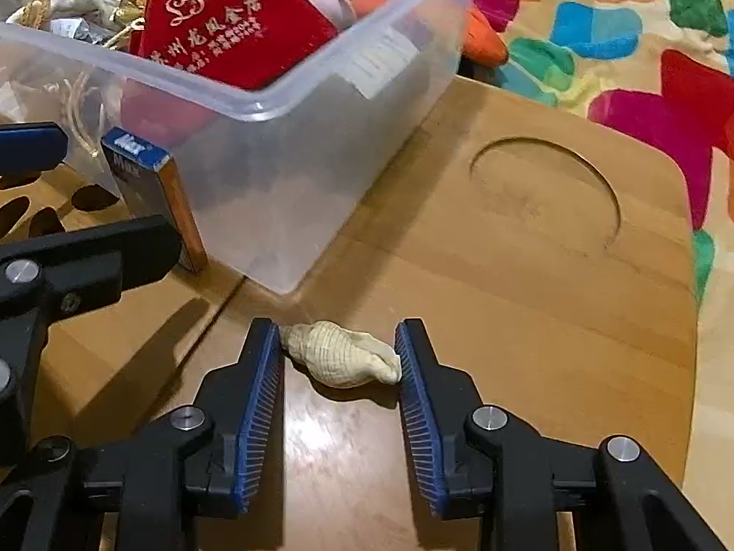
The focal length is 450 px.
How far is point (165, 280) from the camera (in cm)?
14.0
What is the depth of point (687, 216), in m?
0.158
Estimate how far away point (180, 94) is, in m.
0.086
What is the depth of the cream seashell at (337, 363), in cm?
11.6
